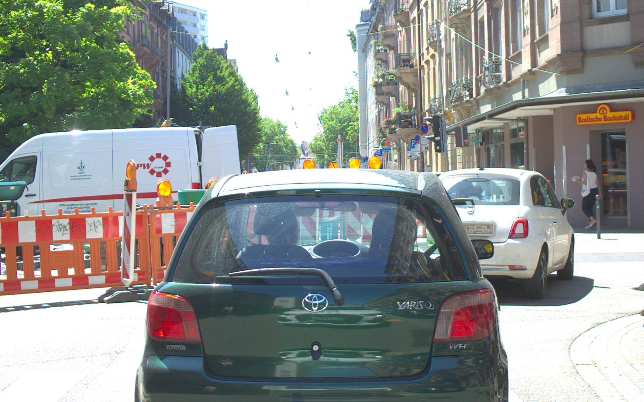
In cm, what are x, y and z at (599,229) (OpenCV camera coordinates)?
(670, 77, 2748)

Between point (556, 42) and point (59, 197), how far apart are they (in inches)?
552

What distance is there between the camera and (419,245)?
5.76 metres

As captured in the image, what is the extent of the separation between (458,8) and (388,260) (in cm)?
4894

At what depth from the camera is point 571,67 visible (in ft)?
94.5

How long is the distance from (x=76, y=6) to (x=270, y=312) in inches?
1211

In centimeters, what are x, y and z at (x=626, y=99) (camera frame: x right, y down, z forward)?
(709, -223, 2657)

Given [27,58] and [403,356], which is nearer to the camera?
[403,356]

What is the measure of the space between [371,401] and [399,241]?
129 cm

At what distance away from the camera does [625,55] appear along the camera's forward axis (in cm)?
2782

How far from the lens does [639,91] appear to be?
85.6 ft

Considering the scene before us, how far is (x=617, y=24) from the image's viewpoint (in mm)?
28024

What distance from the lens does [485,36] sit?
1726 inches

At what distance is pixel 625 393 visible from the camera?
773 centimetres

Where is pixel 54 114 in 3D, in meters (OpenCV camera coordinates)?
(-7.83, -2.43, 33.87)

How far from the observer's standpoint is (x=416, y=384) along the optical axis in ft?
14.9

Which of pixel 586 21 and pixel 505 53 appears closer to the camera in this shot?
pixel 586 21

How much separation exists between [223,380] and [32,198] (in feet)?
57.7

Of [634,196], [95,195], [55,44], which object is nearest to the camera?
[95,195]

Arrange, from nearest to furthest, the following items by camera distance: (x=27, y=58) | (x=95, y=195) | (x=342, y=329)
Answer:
(x=342, y=329) < (x=95, y=195) < (x=27, y=58)

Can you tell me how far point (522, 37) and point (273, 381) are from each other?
33.2 metres

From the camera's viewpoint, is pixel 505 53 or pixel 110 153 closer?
pixel 110 153

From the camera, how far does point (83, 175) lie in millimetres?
25053
